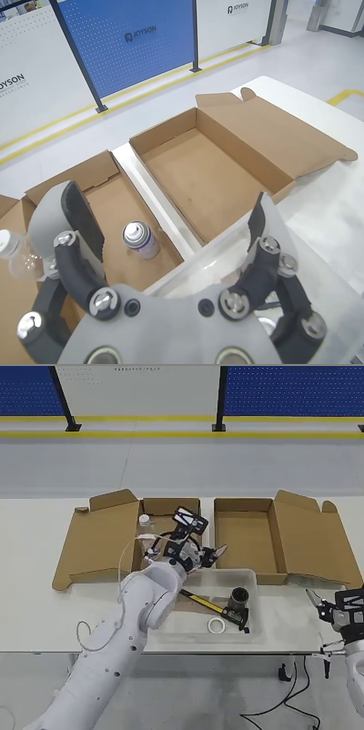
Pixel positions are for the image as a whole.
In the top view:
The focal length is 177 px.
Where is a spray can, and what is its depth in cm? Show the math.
Location: (141, 240)
Opposite edges: (132, 249), (151, 230)
Size in the image = √((151 − 132)² + (249 − 230)²) = 27 px
Actual size ≈ 4.0 cm
Depth = focal length × actual size / size in the image = 177 × 4.0 / 27 = 26.2 cm
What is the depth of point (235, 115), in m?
0.485
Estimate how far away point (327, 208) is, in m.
0.353
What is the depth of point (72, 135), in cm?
197.6
